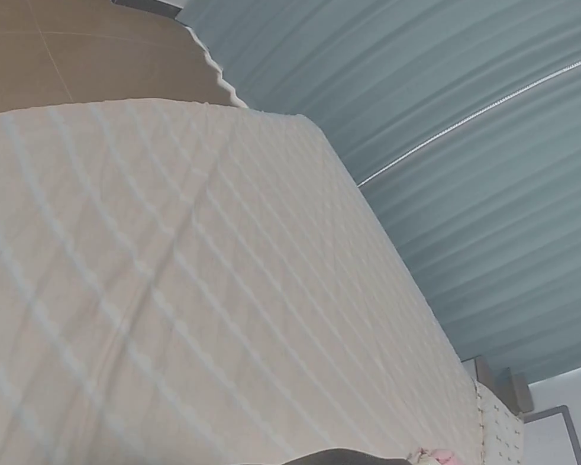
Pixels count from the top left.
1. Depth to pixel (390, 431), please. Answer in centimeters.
61.3
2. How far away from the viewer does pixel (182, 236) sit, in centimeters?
51.7
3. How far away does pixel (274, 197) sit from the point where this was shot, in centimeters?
79.9
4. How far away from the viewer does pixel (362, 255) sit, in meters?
1.025
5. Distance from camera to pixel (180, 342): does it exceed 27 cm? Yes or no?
Yes
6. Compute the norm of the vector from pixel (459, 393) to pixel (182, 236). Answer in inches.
50.2
